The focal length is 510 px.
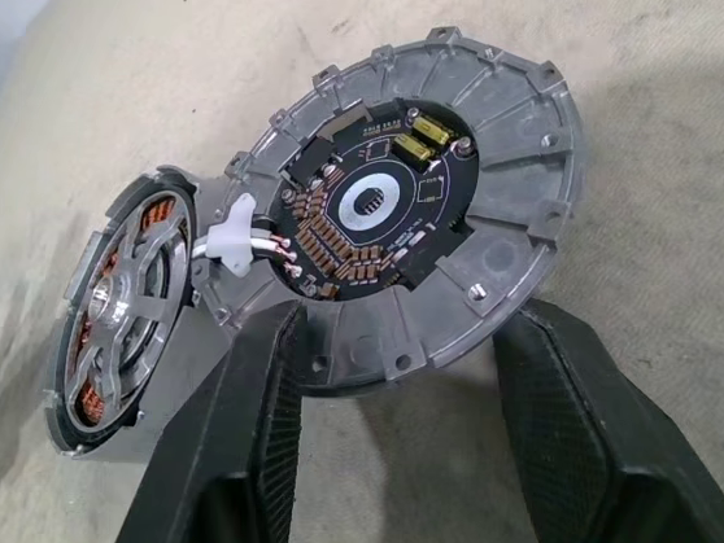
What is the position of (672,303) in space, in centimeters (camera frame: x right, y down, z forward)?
(5.3, 0.6, 8.7)

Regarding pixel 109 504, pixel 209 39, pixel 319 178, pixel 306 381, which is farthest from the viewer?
pixel 209 39

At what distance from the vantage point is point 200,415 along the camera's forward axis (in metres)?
0.066

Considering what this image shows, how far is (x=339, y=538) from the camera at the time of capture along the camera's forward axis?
0.110m

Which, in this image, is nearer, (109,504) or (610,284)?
(610,284)

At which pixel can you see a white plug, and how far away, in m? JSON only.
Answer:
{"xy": [238, 233], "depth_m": 0.116}

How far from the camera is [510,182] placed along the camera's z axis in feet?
0.300

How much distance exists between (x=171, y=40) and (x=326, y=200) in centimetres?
22.2

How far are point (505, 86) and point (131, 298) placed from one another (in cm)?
12.2

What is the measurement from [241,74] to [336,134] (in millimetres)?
112

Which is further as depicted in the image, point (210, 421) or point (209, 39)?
point (209, 39)

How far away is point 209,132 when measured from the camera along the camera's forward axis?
22.0 centimetres

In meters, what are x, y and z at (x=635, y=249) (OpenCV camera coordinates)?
(0.050, -0.004, 0.094)

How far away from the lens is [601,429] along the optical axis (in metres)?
0.061

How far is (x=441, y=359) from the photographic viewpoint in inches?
3.25

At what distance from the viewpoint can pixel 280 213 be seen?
12.6 centimetres

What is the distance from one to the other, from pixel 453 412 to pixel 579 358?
3.8 cm

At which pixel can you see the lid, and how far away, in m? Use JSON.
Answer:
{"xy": [514, 174], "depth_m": 0.092}

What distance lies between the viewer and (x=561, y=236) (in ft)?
0.266
